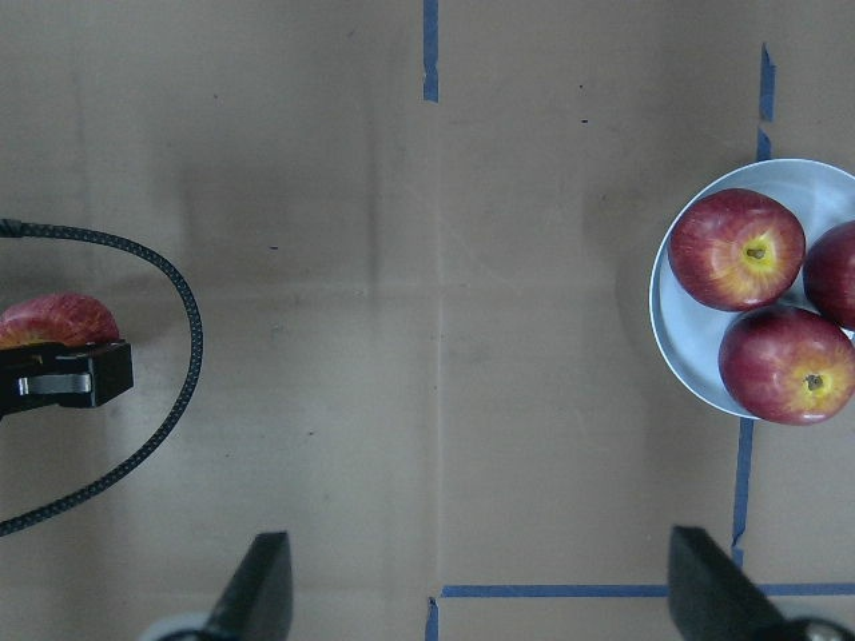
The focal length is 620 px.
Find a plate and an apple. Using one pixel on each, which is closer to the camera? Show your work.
Plate: pixel (811, 187), depth ≈ 43.4 cm
Apple: pixel (738, 243), depth ≈ 37.8 cm
Depths: 37.8 < 43.4
Closer to the camera: apple
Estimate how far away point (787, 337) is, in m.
0.396
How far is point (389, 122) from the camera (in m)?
0.436
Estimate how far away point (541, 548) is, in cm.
47.8
